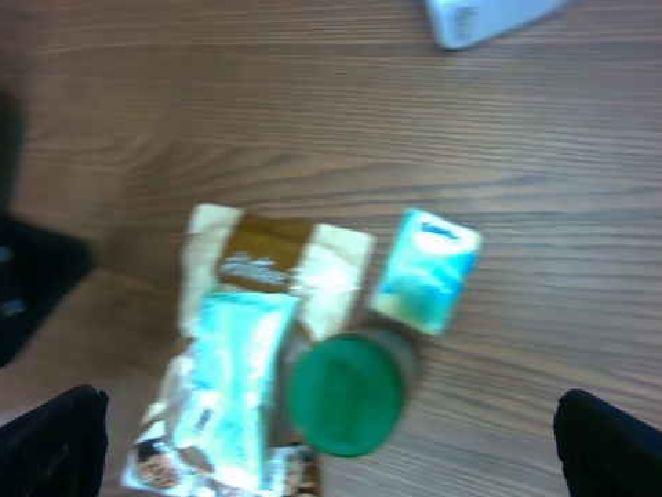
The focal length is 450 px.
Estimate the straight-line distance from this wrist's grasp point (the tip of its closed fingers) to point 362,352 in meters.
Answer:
0.154

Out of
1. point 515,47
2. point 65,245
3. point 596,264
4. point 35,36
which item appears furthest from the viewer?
point 35,36

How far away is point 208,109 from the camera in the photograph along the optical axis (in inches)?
15.41

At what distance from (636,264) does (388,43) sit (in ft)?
0.771

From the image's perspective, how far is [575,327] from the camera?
287 millimetres

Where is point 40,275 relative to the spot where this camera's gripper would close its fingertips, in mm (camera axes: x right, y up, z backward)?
(-128, 23, -101)

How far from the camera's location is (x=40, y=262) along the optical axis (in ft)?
0.648

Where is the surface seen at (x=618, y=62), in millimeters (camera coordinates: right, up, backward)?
(192, 124, -289)

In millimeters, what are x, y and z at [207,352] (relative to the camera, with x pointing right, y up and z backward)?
(-87, -73, -317)

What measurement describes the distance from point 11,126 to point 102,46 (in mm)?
134

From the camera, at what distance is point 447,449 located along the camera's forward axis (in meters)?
0.307

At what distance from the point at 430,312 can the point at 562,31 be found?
21.5cm

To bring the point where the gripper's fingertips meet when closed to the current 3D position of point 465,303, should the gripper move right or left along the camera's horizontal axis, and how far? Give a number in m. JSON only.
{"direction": "right", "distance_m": 0.092}

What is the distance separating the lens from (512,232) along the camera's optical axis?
304 mm

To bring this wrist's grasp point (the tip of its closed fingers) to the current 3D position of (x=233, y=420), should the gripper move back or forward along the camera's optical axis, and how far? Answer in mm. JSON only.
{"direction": "forward", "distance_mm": 204}

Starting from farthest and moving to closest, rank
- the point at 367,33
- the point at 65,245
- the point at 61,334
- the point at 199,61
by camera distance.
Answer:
the point at 61,334, the point at 199,61, the point at 367,33, the point at 65,245

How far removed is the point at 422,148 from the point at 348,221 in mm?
77

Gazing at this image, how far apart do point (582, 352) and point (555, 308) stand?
0.106 ft

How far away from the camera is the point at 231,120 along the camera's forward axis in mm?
383

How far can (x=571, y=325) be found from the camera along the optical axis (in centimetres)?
28.8

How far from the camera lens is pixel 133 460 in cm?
34.7

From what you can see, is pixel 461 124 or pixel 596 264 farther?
pixel 461 124

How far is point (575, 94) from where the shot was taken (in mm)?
297

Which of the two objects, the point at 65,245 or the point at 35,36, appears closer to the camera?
the point at 65,245

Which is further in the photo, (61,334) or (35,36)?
(35,36)

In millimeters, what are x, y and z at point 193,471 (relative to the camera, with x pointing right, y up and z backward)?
(-102, -166, -335)

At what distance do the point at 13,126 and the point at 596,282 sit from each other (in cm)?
55.6
